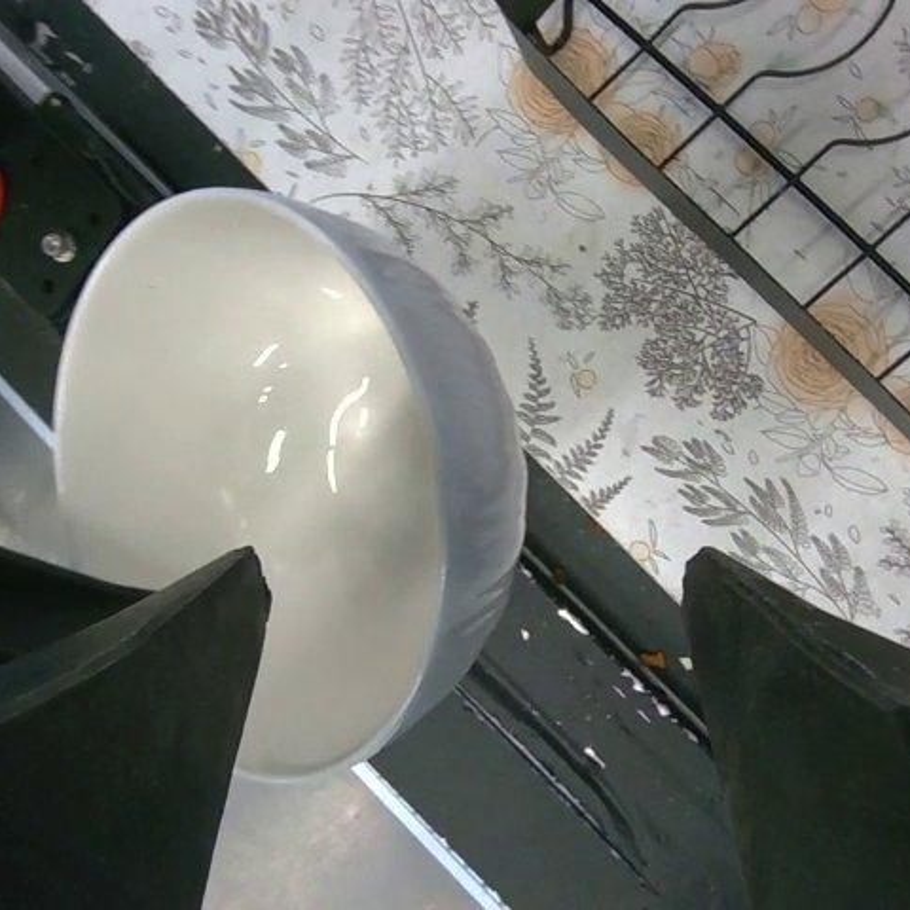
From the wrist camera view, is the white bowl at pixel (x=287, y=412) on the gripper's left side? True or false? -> true
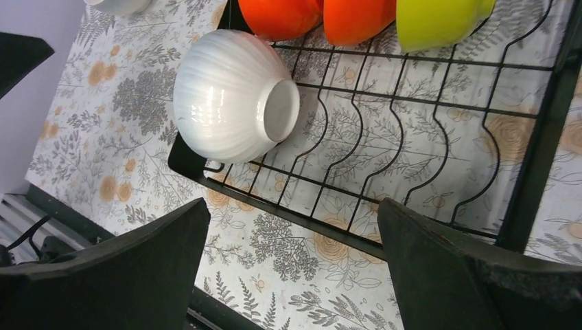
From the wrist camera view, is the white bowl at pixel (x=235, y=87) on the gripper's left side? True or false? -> true
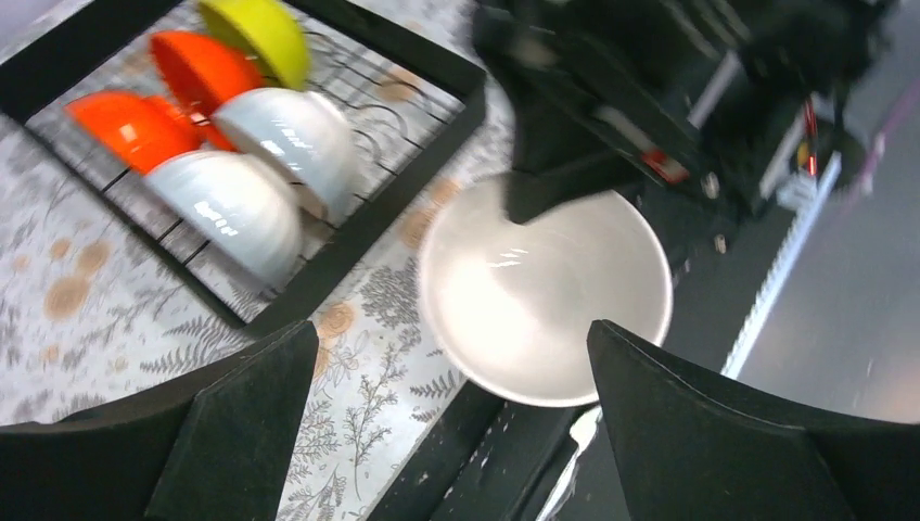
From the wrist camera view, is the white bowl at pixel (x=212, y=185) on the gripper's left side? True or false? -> true
